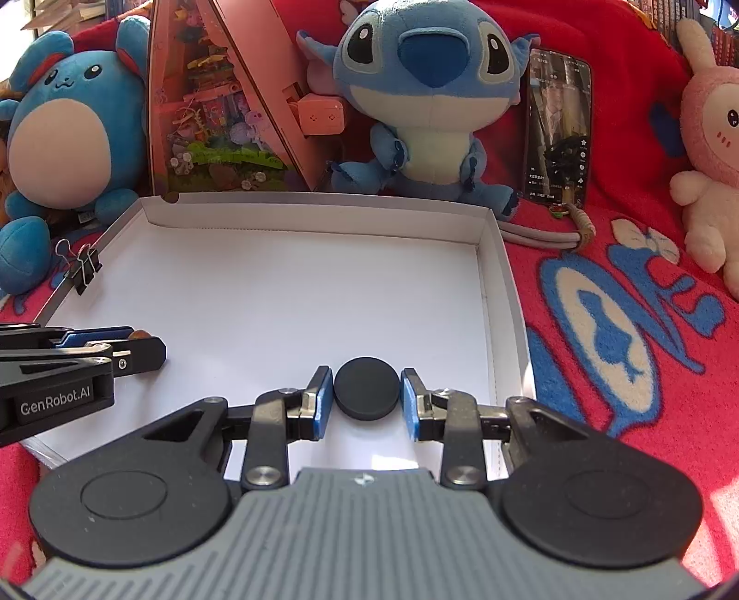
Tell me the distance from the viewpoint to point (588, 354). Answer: Approximately 176 millimeters.
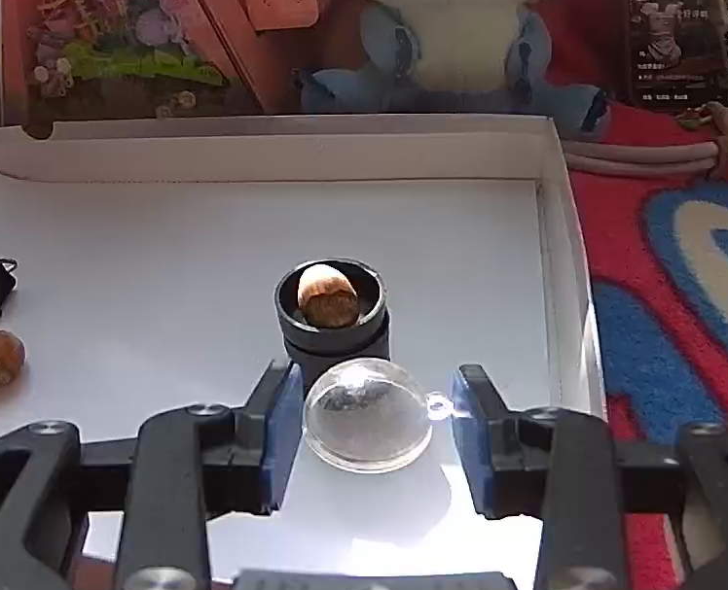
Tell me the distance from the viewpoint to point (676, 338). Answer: Approximately 239 millimeters.
